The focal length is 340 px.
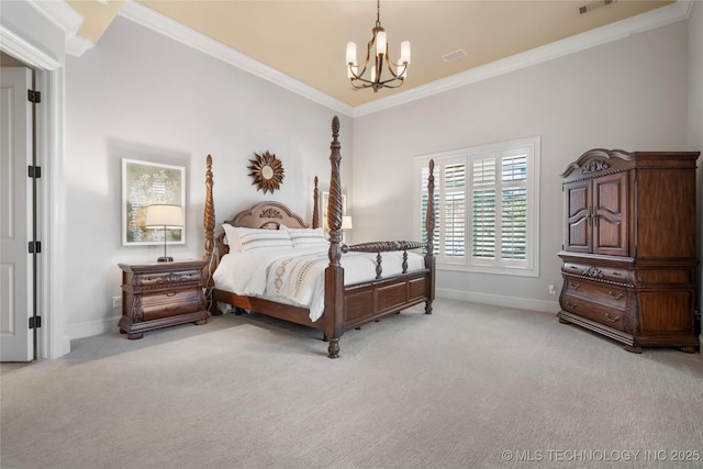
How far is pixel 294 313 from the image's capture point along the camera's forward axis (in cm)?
334

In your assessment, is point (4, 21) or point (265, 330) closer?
point (4, 21)

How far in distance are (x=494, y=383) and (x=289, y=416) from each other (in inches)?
57.8

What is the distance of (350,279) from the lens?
3.28 meters

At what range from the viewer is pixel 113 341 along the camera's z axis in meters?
3.31

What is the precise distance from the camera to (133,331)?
3322 mm

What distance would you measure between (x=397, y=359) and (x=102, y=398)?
2133 millimetres

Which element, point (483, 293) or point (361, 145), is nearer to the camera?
point (483, 293)

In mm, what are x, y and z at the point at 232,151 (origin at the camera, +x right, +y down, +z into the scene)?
(-1704, -1194, 4793)

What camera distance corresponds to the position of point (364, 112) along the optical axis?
6586 mm

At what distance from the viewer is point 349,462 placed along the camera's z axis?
1612 millimetres

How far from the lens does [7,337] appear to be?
9.10 ft

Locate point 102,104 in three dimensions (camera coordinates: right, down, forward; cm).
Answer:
(-266, -138, 358)

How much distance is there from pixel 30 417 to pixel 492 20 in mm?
5352

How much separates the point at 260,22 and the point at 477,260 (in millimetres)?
4366

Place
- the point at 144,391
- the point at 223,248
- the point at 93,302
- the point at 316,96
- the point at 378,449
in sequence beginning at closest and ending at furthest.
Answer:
the point at 378,449 < the point at 144,391 < the point at 93,302 < the point at 223,248 < the point at 316,96

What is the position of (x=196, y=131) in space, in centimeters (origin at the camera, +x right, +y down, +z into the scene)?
(-203, -135, 438)

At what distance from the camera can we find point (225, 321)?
4109mm

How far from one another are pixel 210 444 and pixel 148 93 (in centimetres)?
387

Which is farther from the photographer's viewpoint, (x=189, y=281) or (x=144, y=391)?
(x=189, y=281)

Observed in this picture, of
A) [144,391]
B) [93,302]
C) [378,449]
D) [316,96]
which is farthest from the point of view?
[316,96]

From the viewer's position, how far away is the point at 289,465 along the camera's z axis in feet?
5.24

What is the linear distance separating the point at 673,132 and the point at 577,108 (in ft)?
3.37
